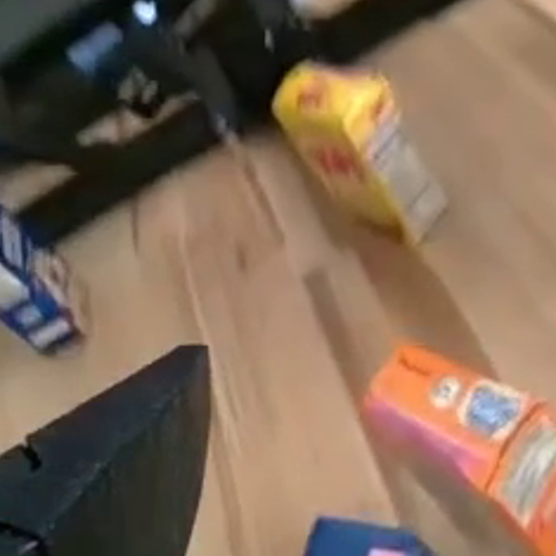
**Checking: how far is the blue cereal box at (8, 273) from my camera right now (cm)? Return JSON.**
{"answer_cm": 58.4}

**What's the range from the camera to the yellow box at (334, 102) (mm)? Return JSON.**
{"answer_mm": 473}

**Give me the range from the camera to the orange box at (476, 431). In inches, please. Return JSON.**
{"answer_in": 11.5}

